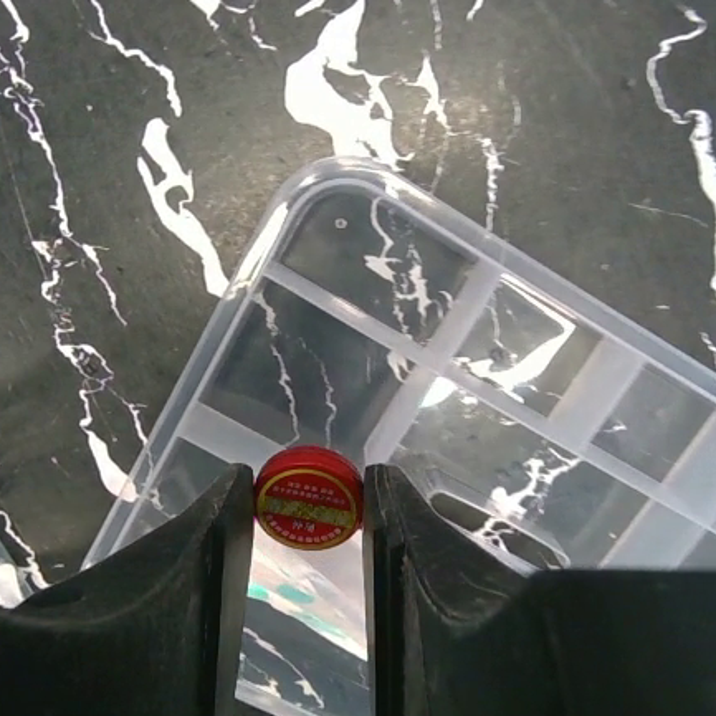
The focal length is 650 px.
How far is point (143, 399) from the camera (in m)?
0.199
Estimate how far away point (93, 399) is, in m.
0.199
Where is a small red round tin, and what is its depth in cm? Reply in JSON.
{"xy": [308, 500], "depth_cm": 14.6}
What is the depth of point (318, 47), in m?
0.172
